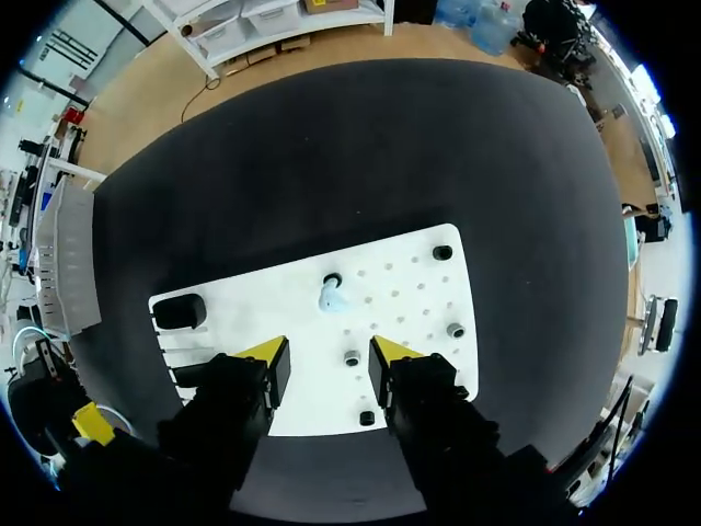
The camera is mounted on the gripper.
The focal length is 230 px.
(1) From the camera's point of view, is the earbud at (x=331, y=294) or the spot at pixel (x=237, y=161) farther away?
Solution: spot at pixel (x=237, y=161)
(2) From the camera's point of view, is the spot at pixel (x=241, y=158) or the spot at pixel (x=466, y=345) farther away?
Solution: spot at pixel (x=241, y=158)
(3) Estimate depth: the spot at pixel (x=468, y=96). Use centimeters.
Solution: 16.3
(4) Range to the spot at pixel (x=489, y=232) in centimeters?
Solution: 16.0
